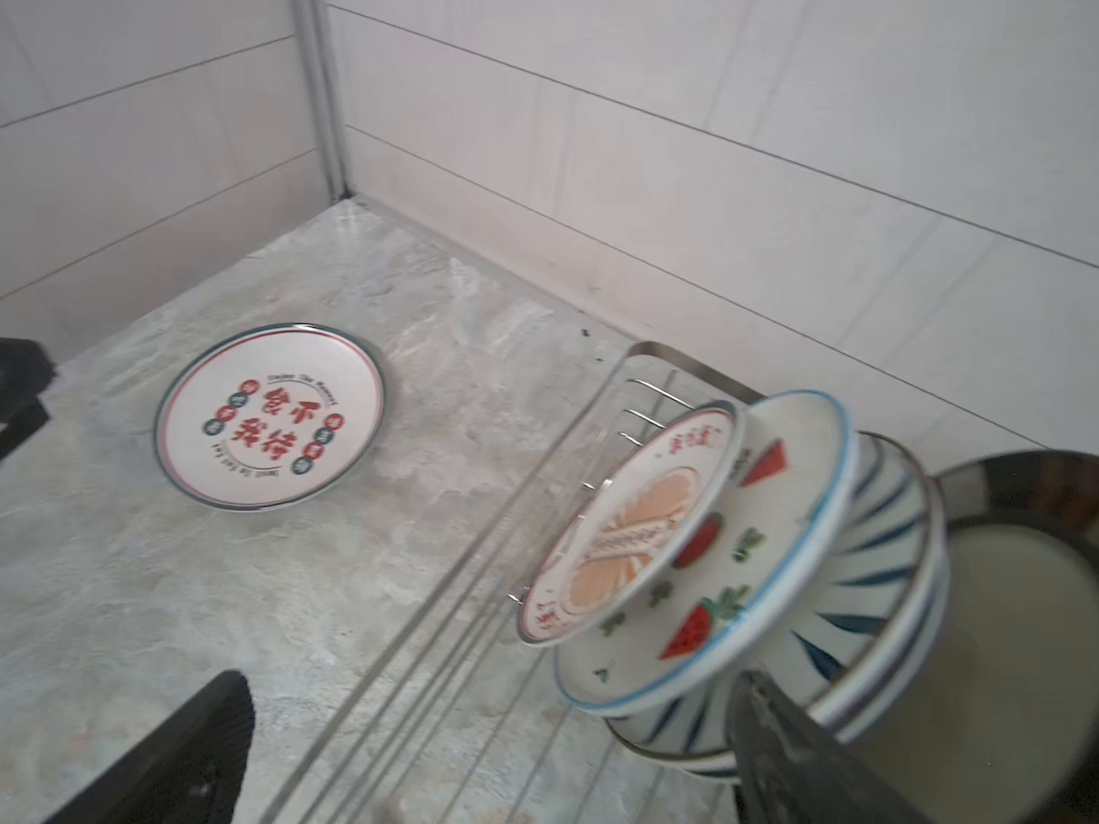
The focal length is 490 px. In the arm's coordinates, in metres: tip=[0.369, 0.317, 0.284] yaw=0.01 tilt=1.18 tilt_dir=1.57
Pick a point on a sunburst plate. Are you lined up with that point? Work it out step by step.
Sunburst plate: at (629, 533)
Spot straight below the gripper: (462, 821)
Gap right in the image ≈ 0.101 m
Gap up in the image ≈ 0.124 m
Image right, in the arm's axes = (cos(yaw), sin(yaw)) = (cos(0.01), sin(0.01)) = (1.000, 0.010)
Image up, in the arm's axes = (-sin(yaw), cos(yaw)) = (-0.010, 1.000)
Move = gap right × image right + gap up × image up = 0.101 × (1.000, 0.010) + 0.124 × (-0.010, 1.000) = (0.100, 0.125) m
New position = tip + move = (0.369, 0.317) + (0.100, 0.125) = (0.469, 0.442) m
Length of the move = √(0.100² + 0.125²) = 0.160 m
Lined up (within 0.02 m)? 0.160 ≥ 0.02, so no
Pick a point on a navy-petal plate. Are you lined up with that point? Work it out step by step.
Navy-petal plate: at (879, 555)
Spot straight below the gripper: (462, 821)
Gap right in the image ≈ 0.168 m
Gap up in the image ≈ 0.066 m
Image right, in the arm's axes = (cos(yaw), sin(yaw)) = (cos(0.01), sin(0.01)) = (1.000, 0.010)
Image up, in the arm's axes = (-sin(yaw), cos(yaw)) = (-0.010, 1.000)
Move = gap right × image right + gap up × image up = 0.168 × (1.000, 0.010) + 0.066 × (-0.010, 1.000) = (0.167, 0.068) m
New position = tip + move = (0.369, 0.317) + (0.167, 0.068) = (0.536, 0.385) m
Length of the move = √(0.167² + 0.068²) = 0.180 m
Lined up (within 0.02 m)? 0.180 ≥ 0.02, so no
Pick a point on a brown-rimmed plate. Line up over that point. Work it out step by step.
Brown-rimmed plate: at (1052, 631)
Spot straight below the gripper: (462, 821)
Gap right in the image ≈ 0.220 m
Gap up in the image ≈ 0.039 m
Image right, in the arm's axes = (cos(yaw), sin(yaw)) = (cos(0.01), sin(0.01)) = (1.000, 0.010)
Image up, in the arm's axes = (-sin(yaw), cos(yaw)) = (-0.010, 1.000)
Move = gap right × image right + gap up × image up = 0.220 × (1.000, 0.010) + 0.039 × (-0.010, 1.000) = (0.220, 0.041) m
New position = tip + move = (0.369, 0.317) + (0.220, 0.041) = (0.589, 0.358) m
Length of the move = √(0.220² + 0.041²) = 0.224 m
Lined up to begin with (within 0.02 m)? 0.224 ≥ 0.02, so no
